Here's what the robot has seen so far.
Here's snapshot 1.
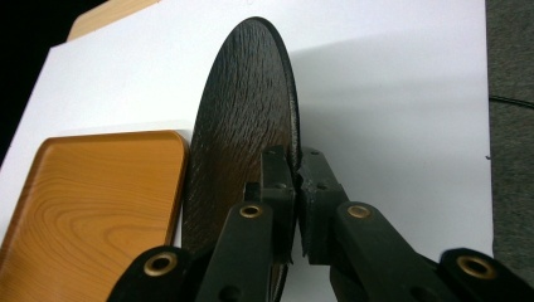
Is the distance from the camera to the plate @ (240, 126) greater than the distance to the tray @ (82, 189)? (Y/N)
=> N
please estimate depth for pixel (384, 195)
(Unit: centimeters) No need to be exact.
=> approximately 18 centimetres
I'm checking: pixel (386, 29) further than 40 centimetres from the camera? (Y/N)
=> N
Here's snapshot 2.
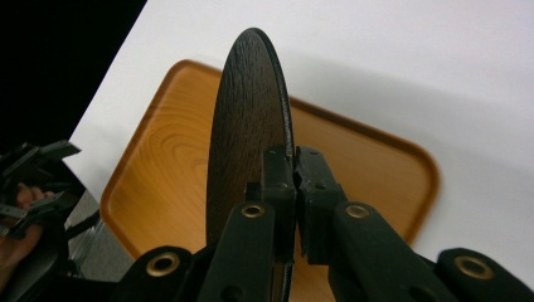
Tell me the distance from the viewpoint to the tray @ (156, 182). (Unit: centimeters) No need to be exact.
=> approximately 38 centimetres
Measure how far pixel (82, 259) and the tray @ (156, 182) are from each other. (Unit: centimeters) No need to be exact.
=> approximately 149 centimetres
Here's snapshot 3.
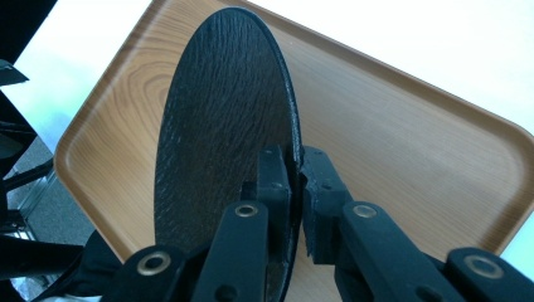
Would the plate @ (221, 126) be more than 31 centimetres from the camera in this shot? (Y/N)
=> N
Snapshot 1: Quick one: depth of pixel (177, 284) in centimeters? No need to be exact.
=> approximately 5 centimetres
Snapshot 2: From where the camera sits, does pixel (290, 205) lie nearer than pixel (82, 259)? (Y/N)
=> Y
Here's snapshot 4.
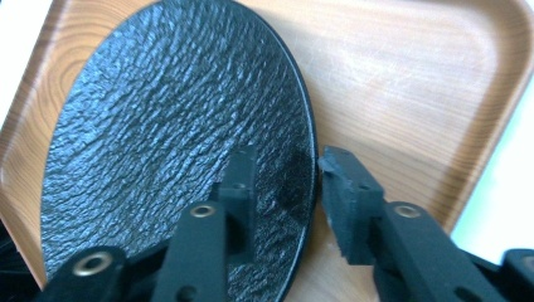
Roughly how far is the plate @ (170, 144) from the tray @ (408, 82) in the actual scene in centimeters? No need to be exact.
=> approximately 13 centimetres
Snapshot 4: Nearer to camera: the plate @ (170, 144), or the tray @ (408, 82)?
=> the tray
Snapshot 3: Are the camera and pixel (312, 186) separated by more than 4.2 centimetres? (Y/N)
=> Y
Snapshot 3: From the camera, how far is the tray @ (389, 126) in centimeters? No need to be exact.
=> approximately 20 centimetres
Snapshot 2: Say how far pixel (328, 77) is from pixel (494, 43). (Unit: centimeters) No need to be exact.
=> approximately 14 centimetres
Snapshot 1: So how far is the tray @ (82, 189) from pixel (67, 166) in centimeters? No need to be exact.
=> approximately 8 centimetres
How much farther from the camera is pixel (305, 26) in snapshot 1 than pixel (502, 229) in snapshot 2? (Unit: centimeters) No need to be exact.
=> 6 centimetres
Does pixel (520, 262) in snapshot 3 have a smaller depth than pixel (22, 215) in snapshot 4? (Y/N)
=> Y
